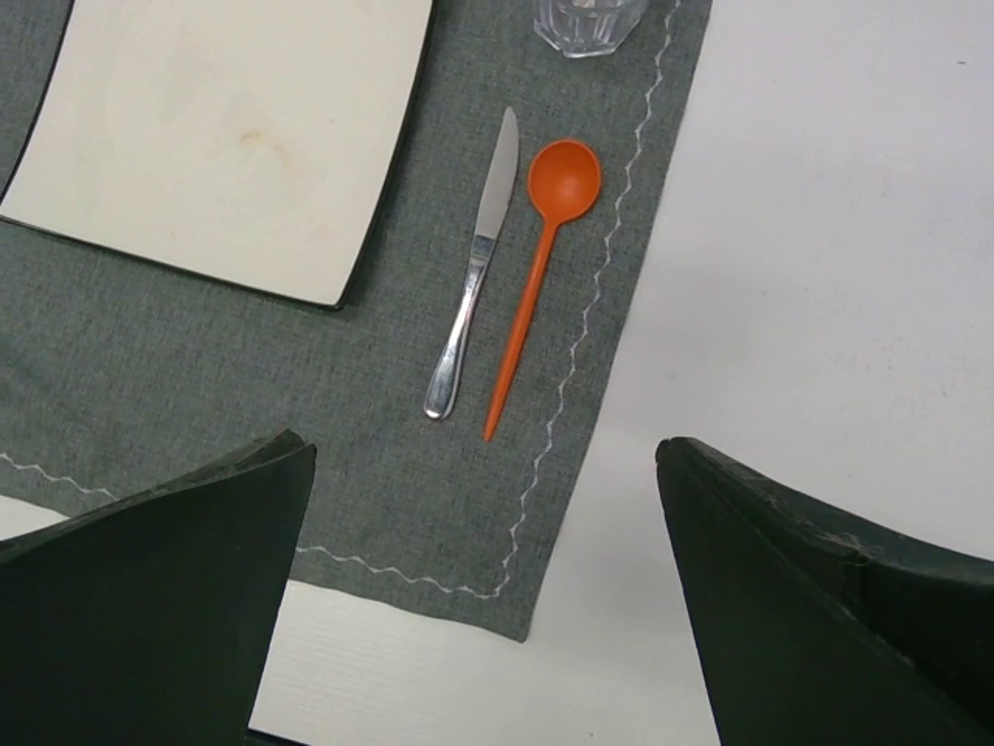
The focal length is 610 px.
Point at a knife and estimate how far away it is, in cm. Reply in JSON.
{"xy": [499, 187], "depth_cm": 35.7}
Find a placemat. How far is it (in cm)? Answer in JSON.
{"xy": [143, 369], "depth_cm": 36.2}
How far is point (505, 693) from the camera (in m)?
0.349
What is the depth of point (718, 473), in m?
0.113
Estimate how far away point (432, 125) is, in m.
0.362
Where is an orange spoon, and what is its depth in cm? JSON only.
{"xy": [564, 177], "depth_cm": 34.8}
